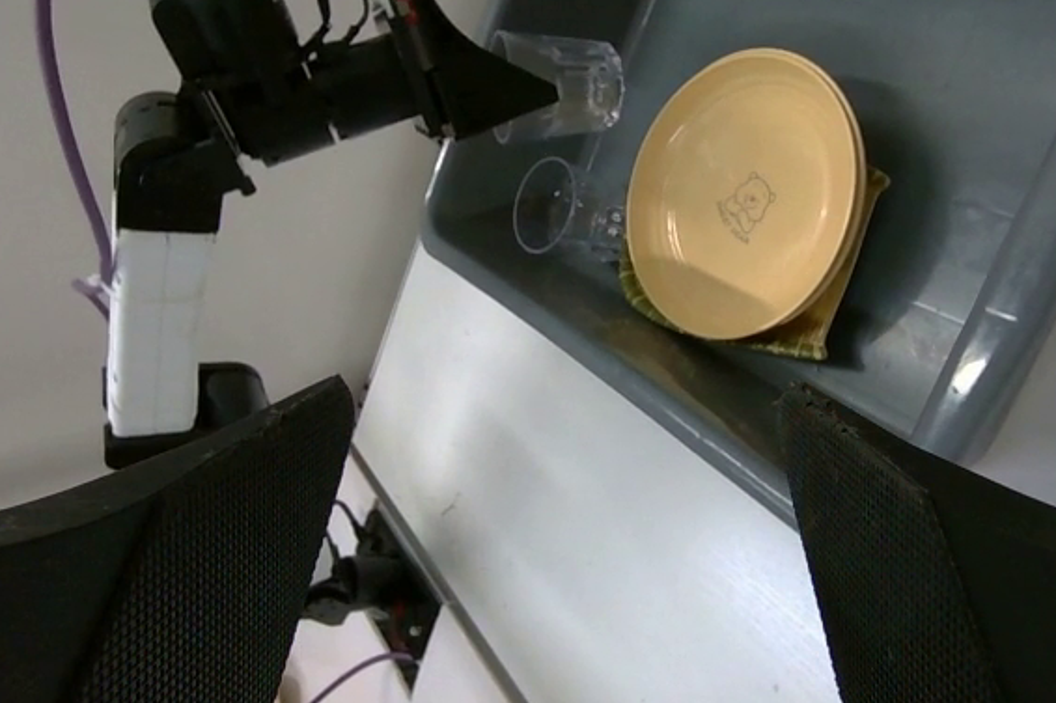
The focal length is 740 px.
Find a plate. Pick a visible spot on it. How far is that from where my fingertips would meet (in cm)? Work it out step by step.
Where the fingertips would meet: pixel (564, 393), depth ≈ 14.9 cm
Plate: pixel (745, 196), depth ≈ 52.4 cm
Ahead = object depth - fingertip depth = 52.4 - 14.9 = 37.5 cm
Right of the fingertips ≈ 11.5 cm
Down from the fingertips ≈ -9.2 cm
Distance = √(ahead² + right² + down²) = √(37.5² + 11.5² + (-9.2)²) = 40.3 cm
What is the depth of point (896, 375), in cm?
46.7
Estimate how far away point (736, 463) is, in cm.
37.6
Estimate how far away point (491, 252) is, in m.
0.641
